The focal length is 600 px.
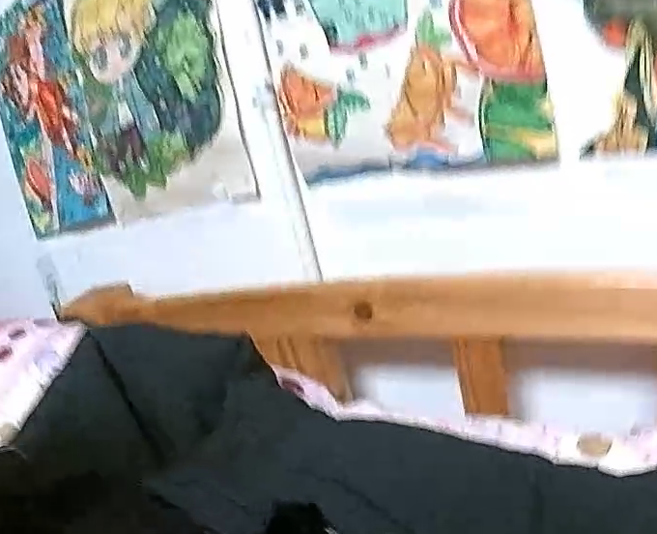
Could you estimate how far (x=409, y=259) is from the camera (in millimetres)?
575

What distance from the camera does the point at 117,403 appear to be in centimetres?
34.3

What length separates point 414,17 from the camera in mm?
488

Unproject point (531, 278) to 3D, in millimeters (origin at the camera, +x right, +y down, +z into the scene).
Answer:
(161, 6, 460)

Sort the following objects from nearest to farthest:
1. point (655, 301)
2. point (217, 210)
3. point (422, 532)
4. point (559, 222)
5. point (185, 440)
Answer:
point (422, 532), point (185, 440), point (655, 301), point (559, 222), point (217, 210)

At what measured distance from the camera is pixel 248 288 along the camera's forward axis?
0.638 metres

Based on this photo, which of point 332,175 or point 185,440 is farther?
point 332,175

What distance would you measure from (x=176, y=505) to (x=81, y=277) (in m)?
0.701

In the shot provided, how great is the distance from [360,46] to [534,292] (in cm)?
27.0

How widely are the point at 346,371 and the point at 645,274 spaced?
0.324 metres

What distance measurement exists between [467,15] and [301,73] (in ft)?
0.552

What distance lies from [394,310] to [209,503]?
31.7 centimetres

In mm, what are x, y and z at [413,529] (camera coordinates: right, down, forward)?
(29, 93, 197)

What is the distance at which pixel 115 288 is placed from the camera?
2.593 feet

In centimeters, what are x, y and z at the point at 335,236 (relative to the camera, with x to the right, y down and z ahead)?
(0.7, -3.1, 61.2)

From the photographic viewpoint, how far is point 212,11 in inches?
23.13

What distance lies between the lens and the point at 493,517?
0.201 metres

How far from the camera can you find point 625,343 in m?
0.463

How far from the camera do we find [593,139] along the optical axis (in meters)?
0.447

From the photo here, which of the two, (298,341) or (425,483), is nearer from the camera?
(425,483)

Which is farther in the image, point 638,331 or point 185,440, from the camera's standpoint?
point 638,331

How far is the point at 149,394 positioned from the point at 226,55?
0.389m

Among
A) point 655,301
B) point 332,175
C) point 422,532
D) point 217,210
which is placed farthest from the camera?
point 217,210
